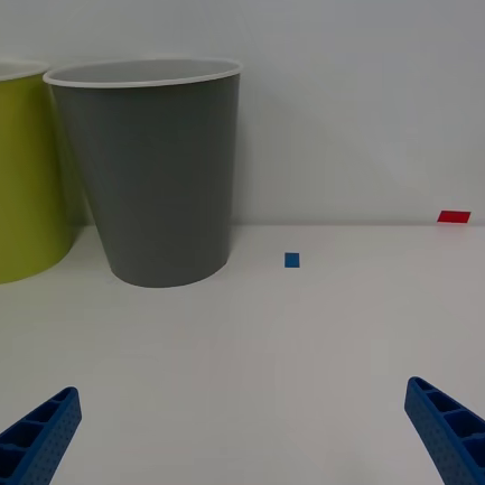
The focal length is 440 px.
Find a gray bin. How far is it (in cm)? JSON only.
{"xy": [162, 179], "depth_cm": 43.7}
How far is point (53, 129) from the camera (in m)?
0.516
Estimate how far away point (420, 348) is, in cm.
42.1
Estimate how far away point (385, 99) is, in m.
0.559
